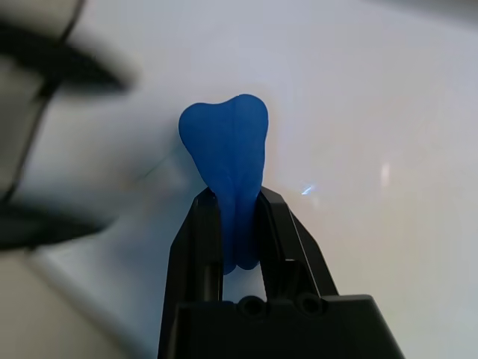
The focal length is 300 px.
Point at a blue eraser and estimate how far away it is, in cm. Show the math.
Location: (222, 134)
Edge pixels: (219, 103), (251, 268)
Span in pixels = √((251 - 219)² + (268 - 103)²) = 168 px
Physical span ≈ 7.1 cm
Depth = focal length · physical span / span in pixels = 300 · 7.1 / 168 = 12.7 cm
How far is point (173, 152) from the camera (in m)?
0.169
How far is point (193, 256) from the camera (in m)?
0.082
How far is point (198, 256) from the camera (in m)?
0.081
